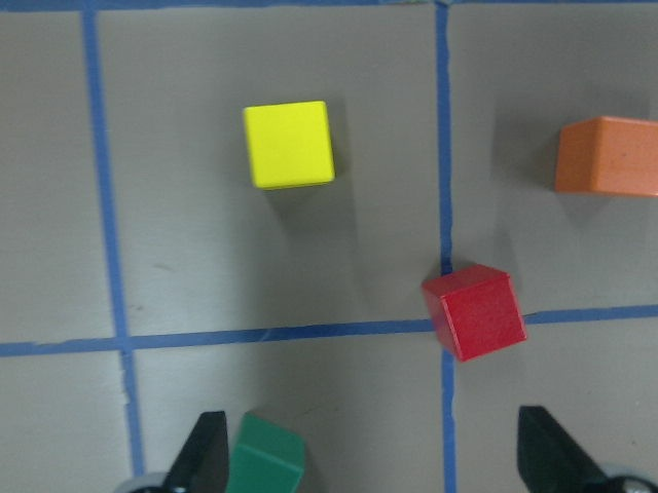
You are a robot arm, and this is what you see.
**What width must the gripper clear to close on the yellow block at (289,141) in cm? Roughly is fine. Answer in JSON.**
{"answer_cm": 5}

**Please compute the straight-line distance between the red block at (471,302) and the yellow block at (289,141). Give it in cm. Roughly is fine. Answer in JSON.**
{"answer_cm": 16}

**Say the depth of the yellow block at (289,141). Give it in cm. Roughly is fine. Answer in JSON.**
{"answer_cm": 29}

